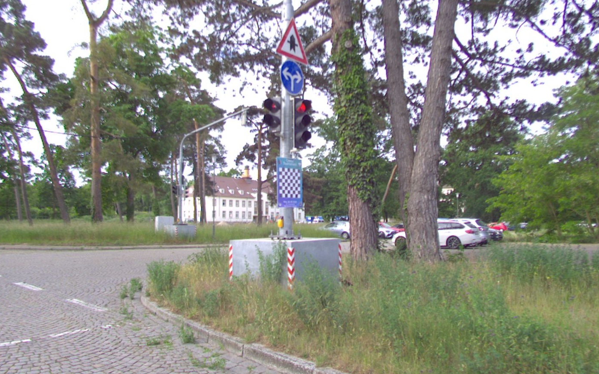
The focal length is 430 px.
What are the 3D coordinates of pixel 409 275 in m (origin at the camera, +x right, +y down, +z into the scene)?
(1.66, 1.32, 6.49)

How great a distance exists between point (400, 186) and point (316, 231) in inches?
880

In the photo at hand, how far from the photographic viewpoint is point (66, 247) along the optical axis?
23.2 metres

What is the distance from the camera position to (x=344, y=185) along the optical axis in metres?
10.0

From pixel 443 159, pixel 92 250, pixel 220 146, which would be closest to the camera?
pixel 443 159

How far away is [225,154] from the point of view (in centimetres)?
6559

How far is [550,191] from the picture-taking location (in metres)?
29.0

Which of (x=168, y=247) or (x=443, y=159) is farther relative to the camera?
(x=168, y=247)

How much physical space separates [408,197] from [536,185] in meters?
19.0

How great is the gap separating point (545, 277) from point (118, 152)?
79.0 feet

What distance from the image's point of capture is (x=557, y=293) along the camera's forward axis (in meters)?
6.63

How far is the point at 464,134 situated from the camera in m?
14.3

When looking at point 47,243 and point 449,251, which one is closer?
point 449,251

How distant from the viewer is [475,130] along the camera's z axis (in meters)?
14.7

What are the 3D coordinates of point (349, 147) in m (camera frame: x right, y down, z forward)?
(1.15, -0.88, 10.08)

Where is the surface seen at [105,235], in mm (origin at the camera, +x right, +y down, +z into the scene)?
(-11177, 2702, 24273)

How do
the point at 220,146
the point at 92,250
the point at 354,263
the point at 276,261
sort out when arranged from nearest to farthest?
the point at 276,261 → the point at 354,263 → the point at 92,250 → the point at 220,146

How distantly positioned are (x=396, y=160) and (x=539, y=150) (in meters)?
19.2

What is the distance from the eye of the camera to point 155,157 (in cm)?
3664

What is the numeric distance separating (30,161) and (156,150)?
31.6 meters

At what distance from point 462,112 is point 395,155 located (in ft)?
13.8

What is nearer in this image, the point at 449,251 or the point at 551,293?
the point at 551,293

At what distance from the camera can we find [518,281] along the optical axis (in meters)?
7.36
